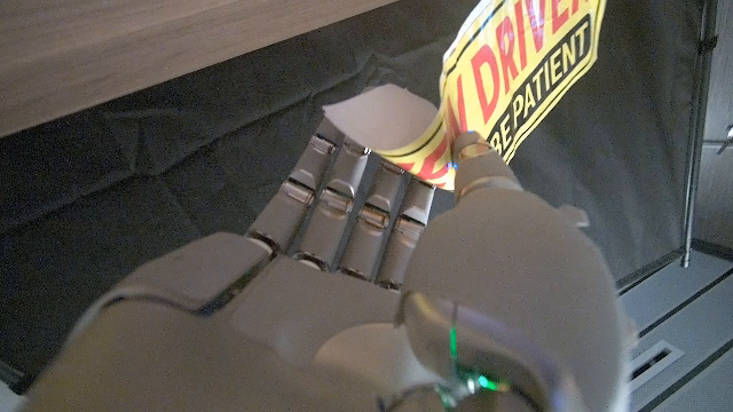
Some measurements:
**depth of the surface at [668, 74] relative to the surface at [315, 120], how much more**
Looks like 16.0cm.

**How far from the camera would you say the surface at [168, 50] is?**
Close to 26.7cm.

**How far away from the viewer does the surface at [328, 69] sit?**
Somewhere near 40.9cm.

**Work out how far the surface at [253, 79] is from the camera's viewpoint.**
It's 38.9cm away.

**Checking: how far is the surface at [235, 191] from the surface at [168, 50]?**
Looks like 20.7cm.

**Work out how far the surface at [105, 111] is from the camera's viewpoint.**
Roughly 36.0cm from the viewpoint.

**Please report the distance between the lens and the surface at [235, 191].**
Somewhere near 43.3cm.

